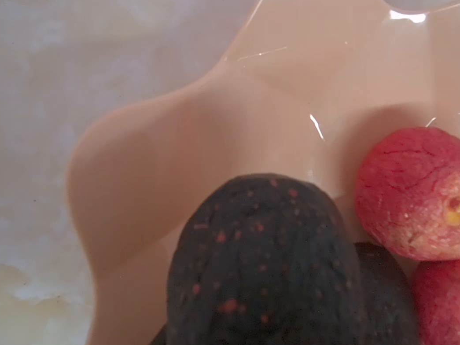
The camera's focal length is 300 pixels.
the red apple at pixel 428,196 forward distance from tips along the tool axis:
0.035 m
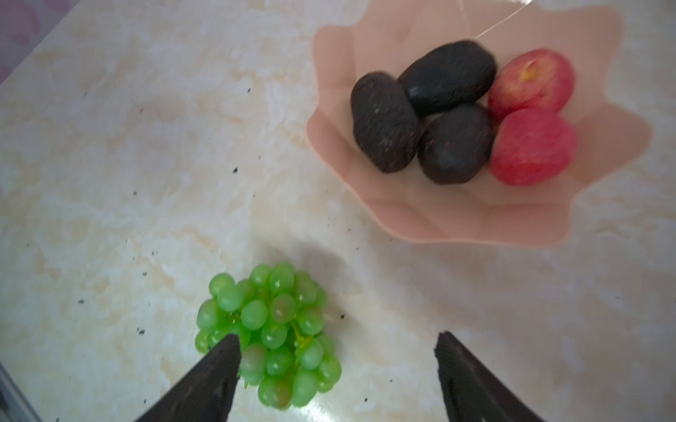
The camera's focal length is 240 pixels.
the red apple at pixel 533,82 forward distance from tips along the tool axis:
0.139 m
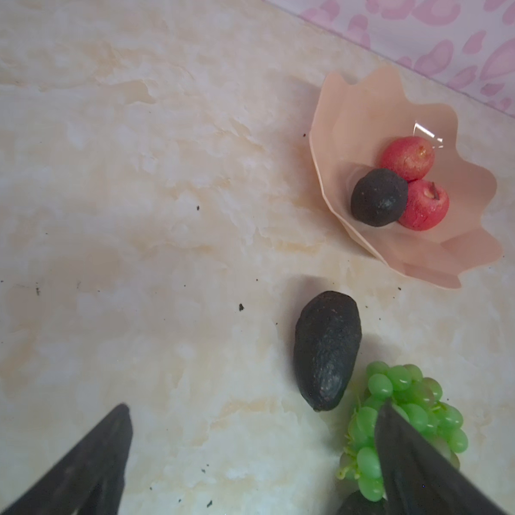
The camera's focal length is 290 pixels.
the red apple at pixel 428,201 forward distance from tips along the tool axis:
0.241 m
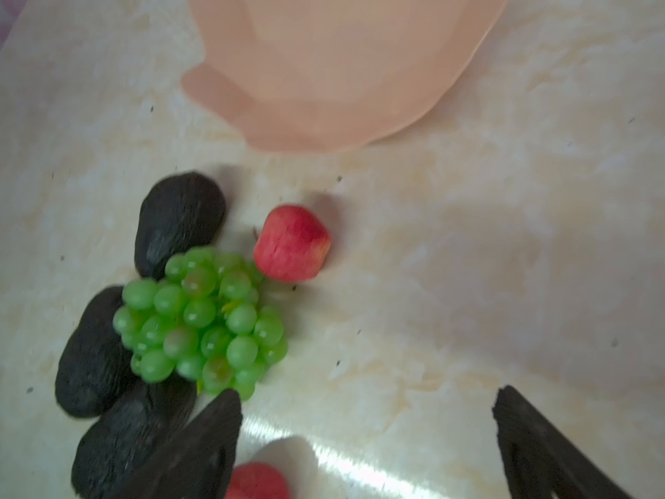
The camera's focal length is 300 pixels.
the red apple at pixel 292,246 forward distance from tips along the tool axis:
0.111 m
